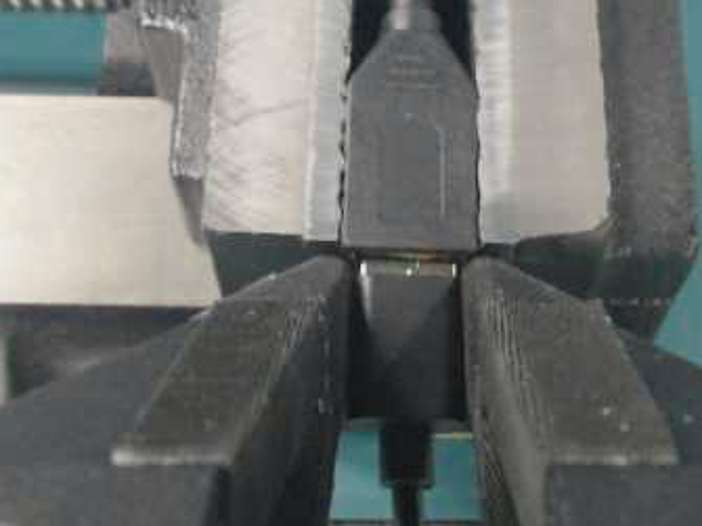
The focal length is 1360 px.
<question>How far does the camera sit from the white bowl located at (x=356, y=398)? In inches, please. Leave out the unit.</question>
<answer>Not in the image</answer>
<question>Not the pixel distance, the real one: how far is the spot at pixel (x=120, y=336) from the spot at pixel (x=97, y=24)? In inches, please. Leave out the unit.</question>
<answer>2.5</answer>
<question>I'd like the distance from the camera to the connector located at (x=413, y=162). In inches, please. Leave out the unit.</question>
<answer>6.8</answer>
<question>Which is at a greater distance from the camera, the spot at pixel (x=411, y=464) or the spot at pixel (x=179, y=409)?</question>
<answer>spot at pixel (x=411, y=464)</answer>
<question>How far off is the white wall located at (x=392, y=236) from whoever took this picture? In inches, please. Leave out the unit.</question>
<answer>No white wall visible</answer>
